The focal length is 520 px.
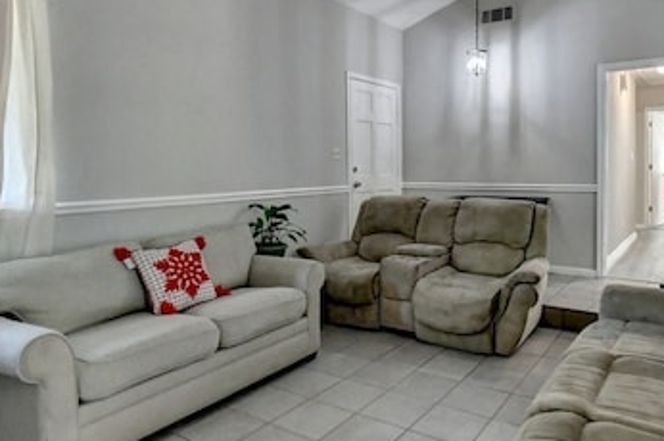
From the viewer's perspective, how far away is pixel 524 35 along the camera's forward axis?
505cm

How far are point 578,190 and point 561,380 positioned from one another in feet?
11.4

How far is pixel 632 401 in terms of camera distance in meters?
1.74

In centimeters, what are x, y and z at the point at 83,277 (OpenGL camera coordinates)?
(-124, -27, -276)

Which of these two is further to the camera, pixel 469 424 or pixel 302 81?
pixel 302 81

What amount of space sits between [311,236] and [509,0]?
124 inches

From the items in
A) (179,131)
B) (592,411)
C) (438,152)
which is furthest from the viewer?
(438,152)

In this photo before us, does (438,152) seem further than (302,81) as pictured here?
Yes

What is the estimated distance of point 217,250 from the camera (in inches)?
134

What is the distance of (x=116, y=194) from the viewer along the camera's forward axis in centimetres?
329

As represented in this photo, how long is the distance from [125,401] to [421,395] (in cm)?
148

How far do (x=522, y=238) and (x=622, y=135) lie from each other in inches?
128

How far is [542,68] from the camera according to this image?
4985 millimetres

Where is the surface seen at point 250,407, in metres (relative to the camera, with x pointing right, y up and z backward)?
(-0.41, -0.96, -2.86)

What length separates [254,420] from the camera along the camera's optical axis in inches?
107

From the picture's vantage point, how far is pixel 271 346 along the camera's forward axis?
10.1ft

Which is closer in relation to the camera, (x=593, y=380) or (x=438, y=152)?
(x=593, y=380)

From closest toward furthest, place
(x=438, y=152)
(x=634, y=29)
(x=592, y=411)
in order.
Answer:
(x=592, y=411) → (x=634, y=29) → (x=438, y=152)

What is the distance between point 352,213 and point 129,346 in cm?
317

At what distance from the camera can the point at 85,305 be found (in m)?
2.72

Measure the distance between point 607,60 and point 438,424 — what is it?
383cm

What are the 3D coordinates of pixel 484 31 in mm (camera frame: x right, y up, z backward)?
(1637, 2026, -5287)

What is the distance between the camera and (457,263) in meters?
4.03
